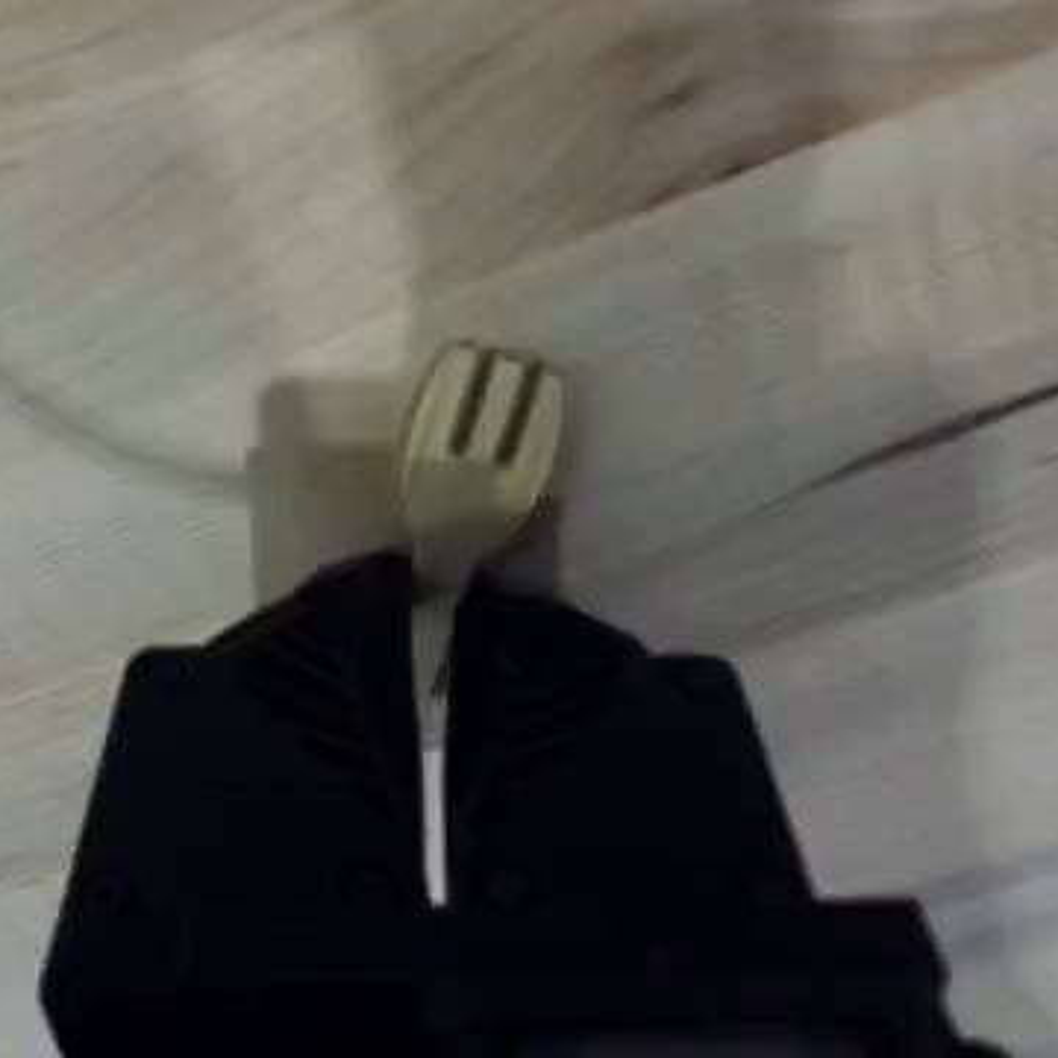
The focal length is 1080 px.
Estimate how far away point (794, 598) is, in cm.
21.1
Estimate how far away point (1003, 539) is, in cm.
20.5
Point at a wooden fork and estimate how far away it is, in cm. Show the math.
Location: (477, 442)
Opposite edges: (398, 447), (550, 490)
Size in the image = sqrt((550 - 398)^2 + (490 - 447)^2) = 158 px
Physical size ≈ 2.8 cm
Distance = focal length * physical size / size in the image = 1080 * 2.8 / 158 = 19.1 cm
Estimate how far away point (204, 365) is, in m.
0.187
